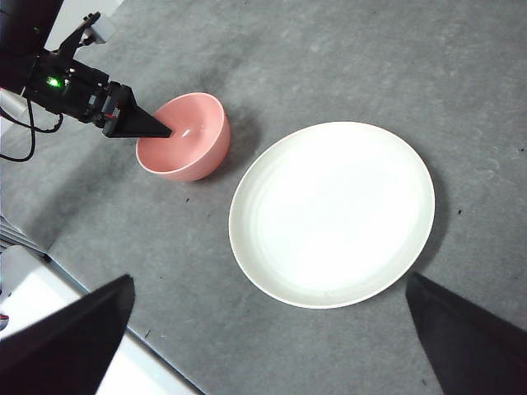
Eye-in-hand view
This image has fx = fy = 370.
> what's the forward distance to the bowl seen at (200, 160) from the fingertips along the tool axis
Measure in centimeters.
About 29.7 cm.
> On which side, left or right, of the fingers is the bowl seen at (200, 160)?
Left.
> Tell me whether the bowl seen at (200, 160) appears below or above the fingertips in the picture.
Above.
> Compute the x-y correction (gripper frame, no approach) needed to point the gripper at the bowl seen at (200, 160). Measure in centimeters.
Left by 7.8 cm, down by 4.0 cm.
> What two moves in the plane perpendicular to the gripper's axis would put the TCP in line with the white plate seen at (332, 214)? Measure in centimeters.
Right by 6.3 cm, down by 8.2 cm.
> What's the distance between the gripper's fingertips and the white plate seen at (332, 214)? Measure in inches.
About 10.3 in.
